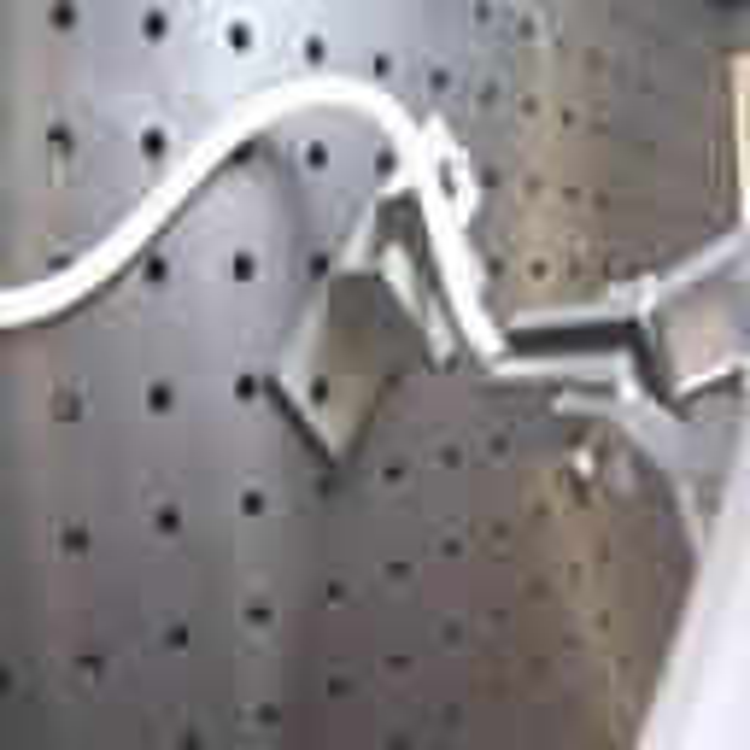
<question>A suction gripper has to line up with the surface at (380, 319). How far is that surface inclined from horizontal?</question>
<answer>roughly 88°</answer>
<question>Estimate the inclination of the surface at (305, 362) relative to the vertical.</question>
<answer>roughly 88°</answer>
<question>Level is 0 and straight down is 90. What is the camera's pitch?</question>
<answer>roughly 54°</answer>
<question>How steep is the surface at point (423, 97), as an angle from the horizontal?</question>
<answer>roughly 0°</answer>
